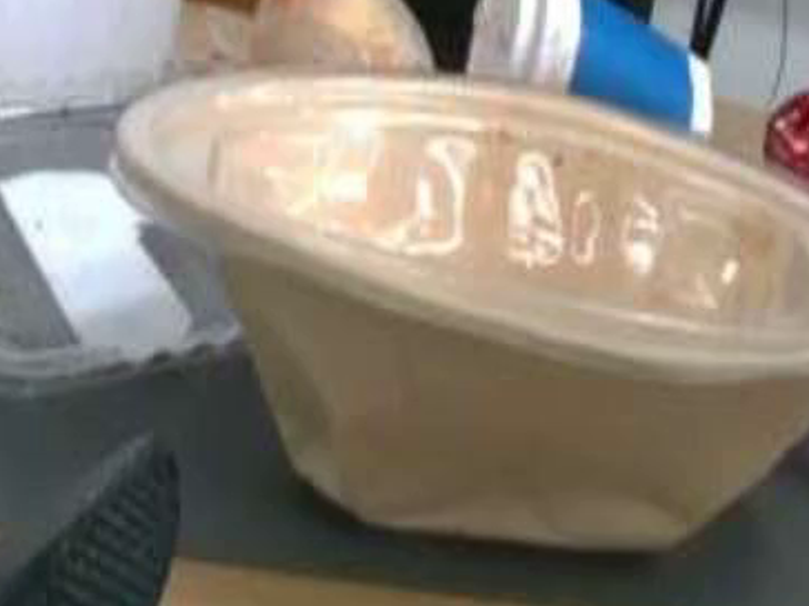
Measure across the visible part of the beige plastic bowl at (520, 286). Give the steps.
Physical size ≈ 11.5 cm
Edges: (491, 535), (543, 94)
Apparent size = √((543 − 491)² + (535 − 94)²) = 444 px
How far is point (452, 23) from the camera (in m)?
0.690
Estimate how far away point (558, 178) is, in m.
0.315
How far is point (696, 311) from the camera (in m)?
0.308
